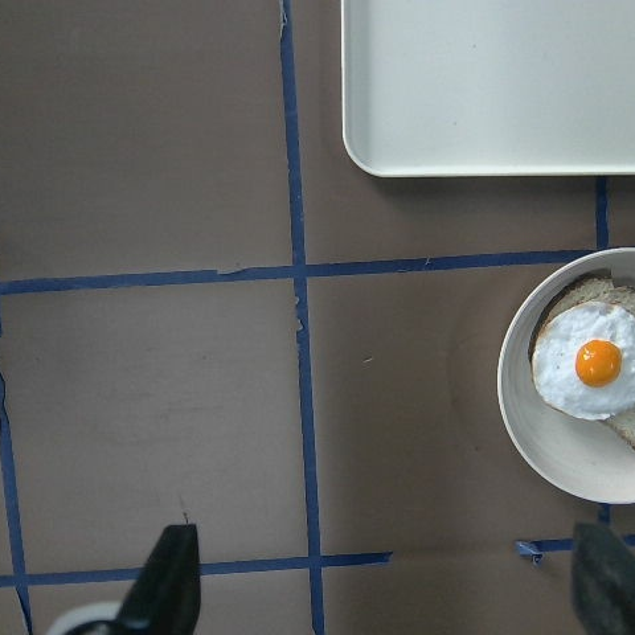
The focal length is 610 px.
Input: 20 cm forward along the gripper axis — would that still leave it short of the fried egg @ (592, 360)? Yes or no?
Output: yes
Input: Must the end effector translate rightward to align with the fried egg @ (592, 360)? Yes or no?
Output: yes
